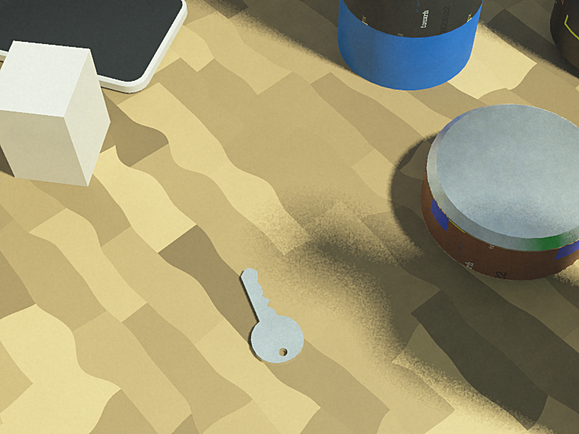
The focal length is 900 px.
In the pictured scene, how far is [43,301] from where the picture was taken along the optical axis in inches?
16.52

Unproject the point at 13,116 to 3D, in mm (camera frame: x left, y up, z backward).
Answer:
(128, 47, -416)

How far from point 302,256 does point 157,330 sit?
0.252 ft

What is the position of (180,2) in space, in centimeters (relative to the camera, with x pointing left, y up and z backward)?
(6.3, 12.4, -51.7)

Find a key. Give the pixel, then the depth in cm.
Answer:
(271, 327), 40.7 cm

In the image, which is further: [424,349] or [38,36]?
[38,36]

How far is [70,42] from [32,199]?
10.1 centimetres

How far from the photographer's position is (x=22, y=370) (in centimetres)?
40.0

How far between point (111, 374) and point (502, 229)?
0.605ft

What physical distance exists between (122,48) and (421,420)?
260 millimetres

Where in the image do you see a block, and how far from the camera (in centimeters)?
[51,113], 41.2 centimeters

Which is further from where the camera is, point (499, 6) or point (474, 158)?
point (499, 6)

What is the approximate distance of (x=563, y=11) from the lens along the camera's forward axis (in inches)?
18.89

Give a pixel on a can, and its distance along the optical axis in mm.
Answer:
[505,192], 407 mm

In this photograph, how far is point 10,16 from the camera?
513mm

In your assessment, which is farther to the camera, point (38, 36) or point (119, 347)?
point (38, 36)

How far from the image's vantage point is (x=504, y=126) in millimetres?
428

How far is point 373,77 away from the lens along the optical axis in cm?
48.8

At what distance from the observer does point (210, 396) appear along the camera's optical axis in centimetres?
39.2

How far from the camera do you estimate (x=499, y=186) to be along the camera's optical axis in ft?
1.342
